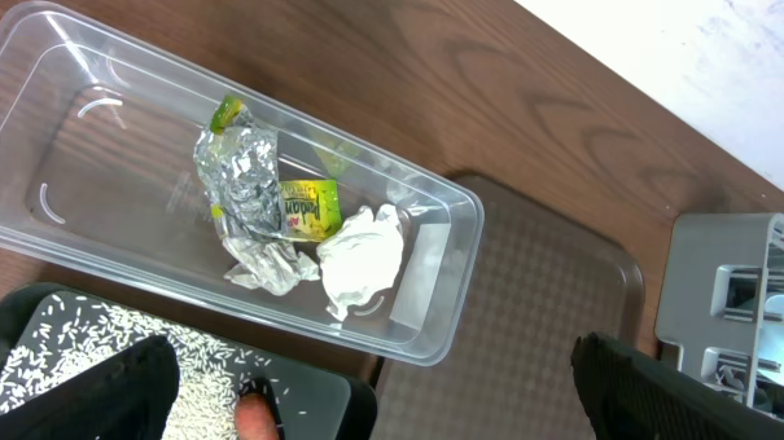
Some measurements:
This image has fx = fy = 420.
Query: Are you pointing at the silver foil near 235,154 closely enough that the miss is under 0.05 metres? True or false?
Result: false
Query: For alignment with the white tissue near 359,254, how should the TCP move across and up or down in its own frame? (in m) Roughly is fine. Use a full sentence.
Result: To center the white tissue near 359,254 on the tool axis, the gripper moves 0.01 metres left and 0.12 metres down.
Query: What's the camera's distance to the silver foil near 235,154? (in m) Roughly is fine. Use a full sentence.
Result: The silver foil near 235,154 is at a depth of 0.27 metres.
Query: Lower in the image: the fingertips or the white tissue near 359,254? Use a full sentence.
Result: In the image, the fingertips appear lower than the white tissue near 359,254.
